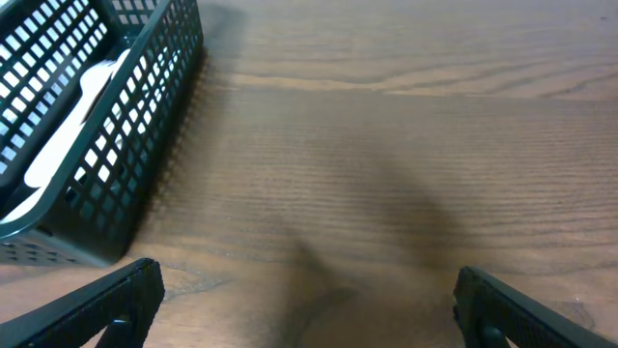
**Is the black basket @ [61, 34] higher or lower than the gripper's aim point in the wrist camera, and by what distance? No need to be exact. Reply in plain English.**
A correction of 0.07 meters up.

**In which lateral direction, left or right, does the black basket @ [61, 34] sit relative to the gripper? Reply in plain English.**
The answer is left.

